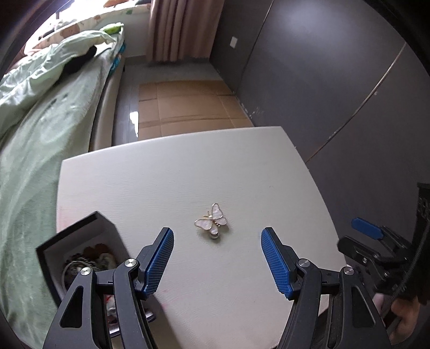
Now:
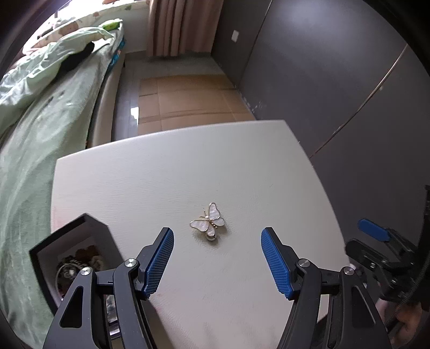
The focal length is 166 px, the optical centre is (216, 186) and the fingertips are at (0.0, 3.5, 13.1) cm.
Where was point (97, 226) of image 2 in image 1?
[107, 225]
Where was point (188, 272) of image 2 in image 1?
[193, 268]
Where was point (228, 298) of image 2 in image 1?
[230, 294]
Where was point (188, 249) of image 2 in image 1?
[193, 246]
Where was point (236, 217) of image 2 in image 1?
[237, 217]
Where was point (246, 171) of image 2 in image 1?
[246, 175]
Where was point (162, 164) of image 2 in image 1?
[167, 167]
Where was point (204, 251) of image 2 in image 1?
[208, 248]
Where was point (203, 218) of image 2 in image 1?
[207, 217]
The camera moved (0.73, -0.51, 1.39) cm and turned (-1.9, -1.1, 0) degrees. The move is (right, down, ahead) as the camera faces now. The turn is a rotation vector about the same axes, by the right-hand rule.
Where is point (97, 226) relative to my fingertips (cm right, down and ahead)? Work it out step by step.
Match in image 1: (107, 225)
Lens distortion: too large to triangulate
Depth ~ 12.8 cm
Right of the camera ~ -11.6 cm
Down from the camera ~ 3.9 cm
Offset = (right, down, depth) - fingertips = (-11.6, 3.9, 12.8) - (0.0, 3.5, 13.1) = (-11.6, 0.4, -0.3) cm
Would closing now pinch that exact spot? no
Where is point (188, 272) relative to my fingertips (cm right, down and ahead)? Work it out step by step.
Match in image 1: (193, 268)
Lens distortion: large, but it mostly cancels out here
Corrected for the turn = (193, 268) rotated by (1.9, 1.1, 0) degrees = (197, 261)
Disparity in y = 261 - 272 = -11 px
Pixels from centre = 261 - 186 = 75 px
Depth = (focal length * move down - pixels from centre * move ahead) / disparity = (166 * (-0.51) - 75 * 1.39) / (-11) = (-84.66 - 104.25) / (-11) = -188.91 / (-11) = 17.2 cm
Right of the camera ~ -3.2 cm
Down from the camera ~ 9.9 cm
Offset = (right, down, depth) - fingertips = (-3.2, 9.9, 17.2) - (0.0, 3.5, 13.1) = (-3.2, 6.4, 4.1) cm
Would closing now pinch that exact spot? no
